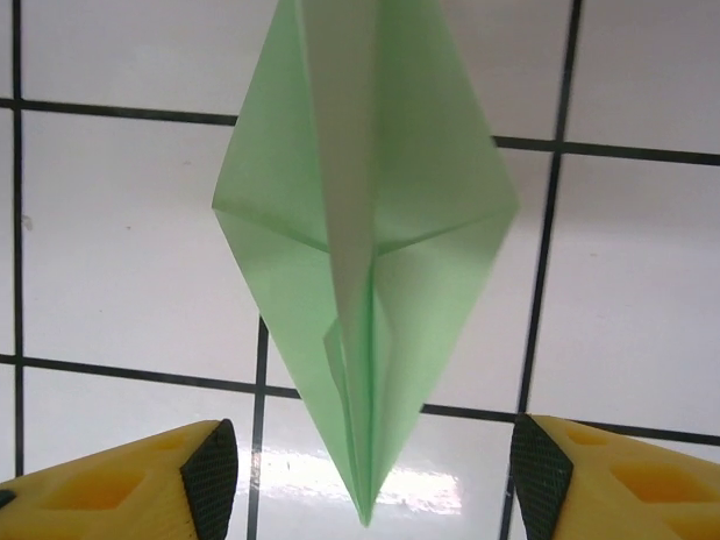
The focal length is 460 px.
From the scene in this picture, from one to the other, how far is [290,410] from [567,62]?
0.161m

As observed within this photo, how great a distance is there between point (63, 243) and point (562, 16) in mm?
200

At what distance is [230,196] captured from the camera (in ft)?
0.556

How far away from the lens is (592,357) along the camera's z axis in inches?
6.56

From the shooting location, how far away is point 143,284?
0.177 metres

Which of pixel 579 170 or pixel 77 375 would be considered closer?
pixel 579 170

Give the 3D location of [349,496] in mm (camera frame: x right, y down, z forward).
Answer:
(-4, 90, 181)

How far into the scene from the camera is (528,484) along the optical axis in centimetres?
8.2

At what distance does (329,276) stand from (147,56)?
0.104 m

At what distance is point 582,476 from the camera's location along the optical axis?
0.065m

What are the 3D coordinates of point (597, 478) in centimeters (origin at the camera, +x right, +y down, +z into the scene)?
(3.4, 3.0, 6.4)

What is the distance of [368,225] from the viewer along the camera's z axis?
16.0 cm

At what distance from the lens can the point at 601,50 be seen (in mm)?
154

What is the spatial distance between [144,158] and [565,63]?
0.506 ft

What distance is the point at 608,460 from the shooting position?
7.0 cm

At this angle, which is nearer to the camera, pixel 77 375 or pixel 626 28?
pixel 626 28

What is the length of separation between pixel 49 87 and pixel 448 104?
14.7cm

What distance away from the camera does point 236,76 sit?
0.165 meters

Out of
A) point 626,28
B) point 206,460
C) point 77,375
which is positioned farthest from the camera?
point 77,375

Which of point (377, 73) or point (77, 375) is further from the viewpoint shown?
point (77, 375)

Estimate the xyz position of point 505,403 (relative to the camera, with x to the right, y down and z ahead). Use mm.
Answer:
(55, 50, 171)

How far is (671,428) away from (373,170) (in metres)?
0.145

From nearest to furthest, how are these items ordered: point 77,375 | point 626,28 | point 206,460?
point 206,460 < point 626,28 < point 77,375
